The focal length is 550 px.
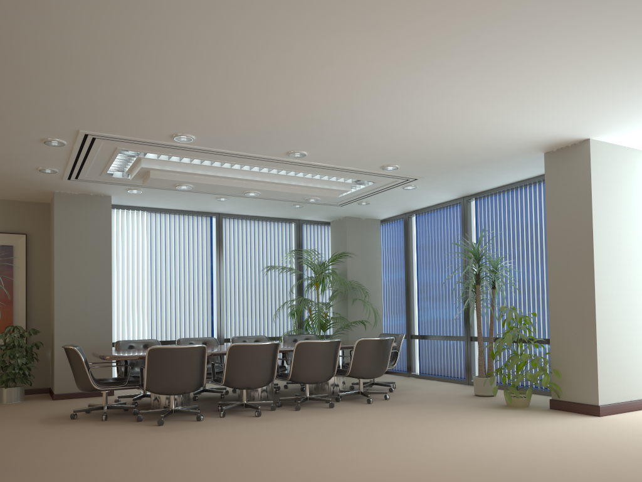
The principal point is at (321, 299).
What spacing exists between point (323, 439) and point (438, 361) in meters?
5.07

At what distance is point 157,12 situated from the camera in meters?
3.45

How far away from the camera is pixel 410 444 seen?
4.83m

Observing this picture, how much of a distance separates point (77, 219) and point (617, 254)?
728 cm

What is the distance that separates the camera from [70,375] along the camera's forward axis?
809 cm

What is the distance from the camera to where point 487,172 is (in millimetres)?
7489

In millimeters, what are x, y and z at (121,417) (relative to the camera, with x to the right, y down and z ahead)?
(-2328, 1372, 6445)

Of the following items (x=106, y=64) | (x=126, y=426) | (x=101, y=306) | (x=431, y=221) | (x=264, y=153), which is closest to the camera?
(x=106, y=64)

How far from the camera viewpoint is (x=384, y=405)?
23.0 feet

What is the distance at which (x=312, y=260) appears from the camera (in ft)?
36.1

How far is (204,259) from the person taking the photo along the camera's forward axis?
9.93m

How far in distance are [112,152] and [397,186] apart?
395 centimetres

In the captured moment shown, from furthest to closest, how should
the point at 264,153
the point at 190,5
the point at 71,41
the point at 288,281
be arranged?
the point at 288,281 > the point at 264,153 > the point at 71,41 > the point at 190,5

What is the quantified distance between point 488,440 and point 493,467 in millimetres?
911

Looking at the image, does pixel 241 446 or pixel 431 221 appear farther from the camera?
pixel 431 221

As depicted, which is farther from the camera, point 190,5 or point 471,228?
point 471,228

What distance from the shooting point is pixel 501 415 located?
20.1ft

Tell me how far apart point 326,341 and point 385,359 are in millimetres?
1047

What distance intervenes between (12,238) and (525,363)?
25.4 feet

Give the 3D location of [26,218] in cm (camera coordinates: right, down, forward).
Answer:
(-465, -129, 871)

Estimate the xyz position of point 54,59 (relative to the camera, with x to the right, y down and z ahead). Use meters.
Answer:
(-1.95, -1.76, 4.05)

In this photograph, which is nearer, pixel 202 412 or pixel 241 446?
pixel 241 446

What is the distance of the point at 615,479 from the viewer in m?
3.71
